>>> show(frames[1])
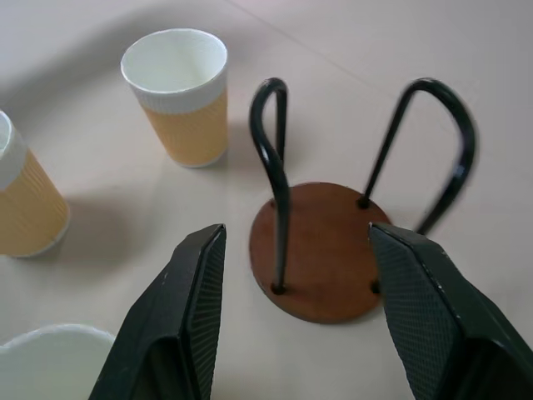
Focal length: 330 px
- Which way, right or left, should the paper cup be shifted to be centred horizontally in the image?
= right
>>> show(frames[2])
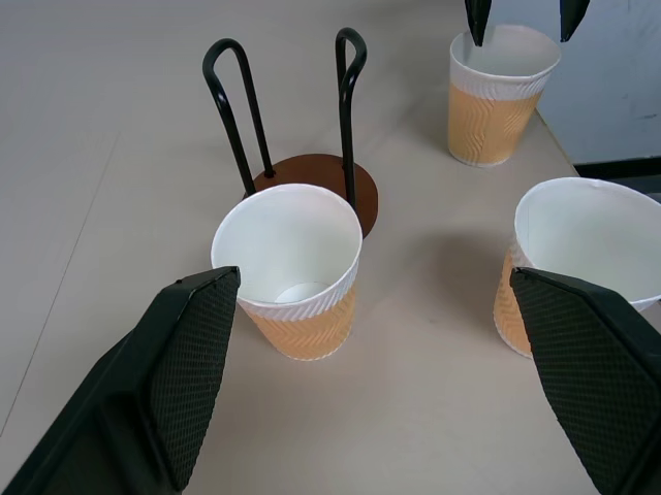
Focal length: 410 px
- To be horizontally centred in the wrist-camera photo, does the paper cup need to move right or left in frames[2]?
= left
